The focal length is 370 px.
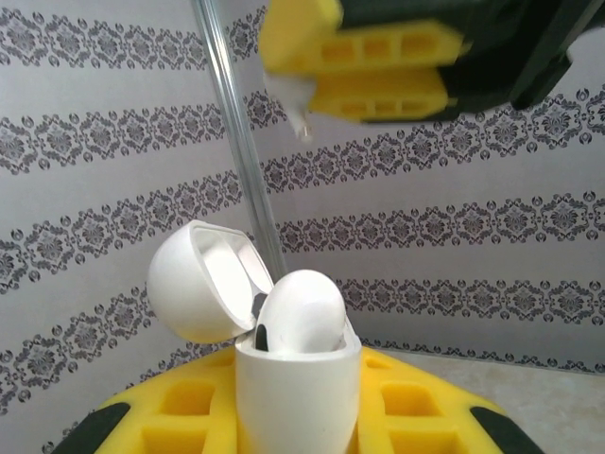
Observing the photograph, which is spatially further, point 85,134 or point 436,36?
point 85,134

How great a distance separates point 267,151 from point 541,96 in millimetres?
642

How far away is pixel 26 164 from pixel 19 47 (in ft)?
0.496

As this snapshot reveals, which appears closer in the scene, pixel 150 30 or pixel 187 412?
pixel 187 412

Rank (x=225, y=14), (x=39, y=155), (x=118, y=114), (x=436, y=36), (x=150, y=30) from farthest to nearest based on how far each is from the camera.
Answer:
(x=225, y=14) > (x=150, y=30) > (x=118, y=114) > (x=39, y=155) > (x=436, y=36)

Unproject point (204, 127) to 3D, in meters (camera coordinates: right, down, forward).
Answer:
(-0.177, -0.199, 0.718)

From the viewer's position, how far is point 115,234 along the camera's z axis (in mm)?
563

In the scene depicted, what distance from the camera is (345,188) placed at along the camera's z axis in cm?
69.2

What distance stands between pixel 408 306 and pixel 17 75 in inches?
27.62

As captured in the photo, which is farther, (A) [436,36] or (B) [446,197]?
(B) [446,197]

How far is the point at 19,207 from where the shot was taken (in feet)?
1.522

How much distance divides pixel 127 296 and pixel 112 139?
243 millimetres

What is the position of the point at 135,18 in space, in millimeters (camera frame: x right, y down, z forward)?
(-268, -353, 613)

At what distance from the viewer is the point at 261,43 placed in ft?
0.413

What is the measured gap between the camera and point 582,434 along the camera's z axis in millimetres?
419

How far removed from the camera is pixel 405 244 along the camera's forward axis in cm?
66.3

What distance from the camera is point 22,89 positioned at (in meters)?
0.476

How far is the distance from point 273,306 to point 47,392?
556 mm

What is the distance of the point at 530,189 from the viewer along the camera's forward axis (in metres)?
0.531

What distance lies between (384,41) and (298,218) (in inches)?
26.42

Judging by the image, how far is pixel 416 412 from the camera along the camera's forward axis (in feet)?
0.222

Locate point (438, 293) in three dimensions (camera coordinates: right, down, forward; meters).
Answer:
(0.252, 0.113, 0.658)

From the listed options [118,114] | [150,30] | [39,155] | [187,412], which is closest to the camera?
[187,412]
